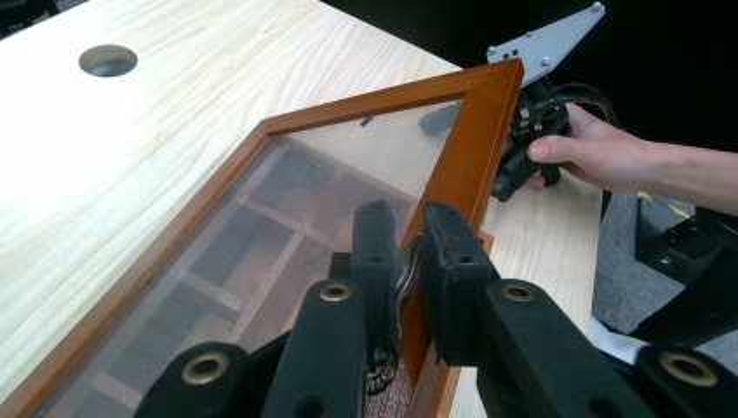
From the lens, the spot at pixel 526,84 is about 28.3 cm away.
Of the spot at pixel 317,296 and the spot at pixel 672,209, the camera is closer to the spot at pixel 317,296.
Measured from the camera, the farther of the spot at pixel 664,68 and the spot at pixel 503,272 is the spot at pixel 664,68.
